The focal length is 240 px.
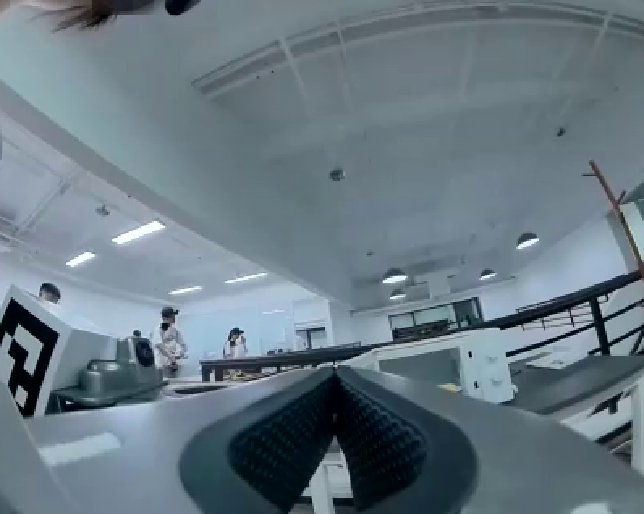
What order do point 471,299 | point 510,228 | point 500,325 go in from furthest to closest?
point 471,299
point 510,228
point 500,325

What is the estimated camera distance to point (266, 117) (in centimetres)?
258.6

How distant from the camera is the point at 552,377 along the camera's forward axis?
64.6 centimetres

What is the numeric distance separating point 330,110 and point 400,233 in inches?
124.73

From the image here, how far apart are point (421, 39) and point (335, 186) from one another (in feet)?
7.74

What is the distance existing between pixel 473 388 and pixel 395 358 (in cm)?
27.8

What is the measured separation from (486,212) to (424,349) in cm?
513.0

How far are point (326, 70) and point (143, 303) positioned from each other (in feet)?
18.99

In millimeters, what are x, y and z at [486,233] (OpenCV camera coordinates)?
(3937, -549, 5128)

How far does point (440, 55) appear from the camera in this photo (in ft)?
6.38

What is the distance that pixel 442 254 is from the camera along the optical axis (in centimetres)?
590.5

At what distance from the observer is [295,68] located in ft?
5.46

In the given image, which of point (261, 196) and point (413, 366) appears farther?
point (261, 196)

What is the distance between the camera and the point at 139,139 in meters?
1.44

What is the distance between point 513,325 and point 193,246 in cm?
466.8

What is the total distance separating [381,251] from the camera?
5642 millimetres

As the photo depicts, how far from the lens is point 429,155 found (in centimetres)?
328.5

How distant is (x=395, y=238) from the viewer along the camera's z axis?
5.21 metres

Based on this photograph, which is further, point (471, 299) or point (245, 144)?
point (471, 299)

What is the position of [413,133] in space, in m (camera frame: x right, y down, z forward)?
(1.218, -1.674, 2.936)

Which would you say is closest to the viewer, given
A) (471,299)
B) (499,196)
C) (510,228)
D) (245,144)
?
(245,144)

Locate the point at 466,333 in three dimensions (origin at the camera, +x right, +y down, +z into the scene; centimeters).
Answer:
(47.9, 26.1, 71.8)

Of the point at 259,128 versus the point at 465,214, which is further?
the point at 465,214
